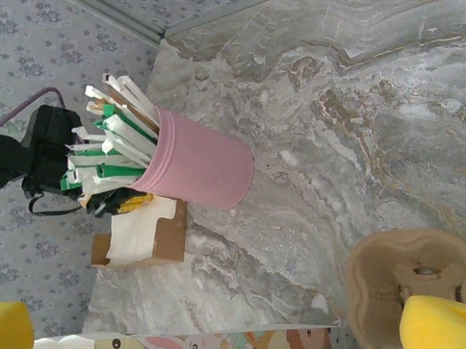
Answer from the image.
- The brown pulp carrier at pixel (414, 275) within 500 millimeters of the fingers' ends?
- yep
